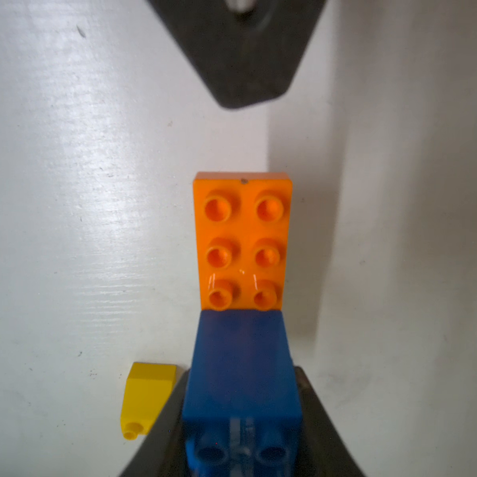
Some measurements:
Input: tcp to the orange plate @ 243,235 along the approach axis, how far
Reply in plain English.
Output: Close to 1.9cm.
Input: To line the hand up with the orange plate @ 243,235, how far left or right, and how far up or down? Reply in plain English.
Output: Just 0.2cm to the right and 4.7cm up.
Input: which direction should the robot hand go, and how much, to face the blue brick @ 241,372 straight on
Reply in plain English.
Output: Roughly 0.1cm to the right and 1.8cm up.
